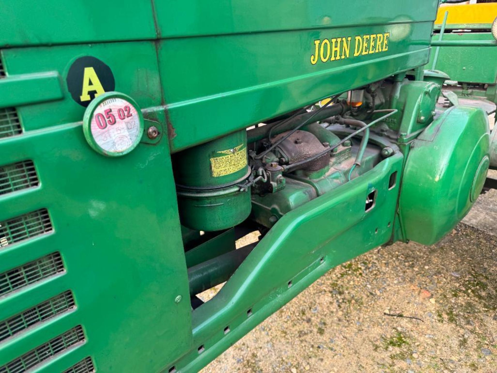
Need depth of the air cleaner canister at pixel column 213, row 183 from the camera. Tell me briefly.
Answer: About 122 cm.
Which has the larger distance to the camera, the yellow john deere lettering at pixel column 344, row 47 or the round tax disc at pixel column 113, row 124? Tell me briefly.
Answer: Farther: the yellow john deere lettering
Estimate the camera's range to the spot at column 419, row 224. Tell me briefly.
Answer: Close to 176 cm.
Estimate how far from the lens the black circular decal at pixel column 89, row 79 is. Tell me briefly.
Answer: Looks like 90 cm.
Which is farther out, the spot at column 359, row 165 or the spot at column 123, row 170? Tell me briefly.
Answer: That's the spot at column 359, row 165.
how far away is the spot at column 409, row 307 from the camera in this shot
Tell me briefly.
Answer: About 191 cm from the camera.
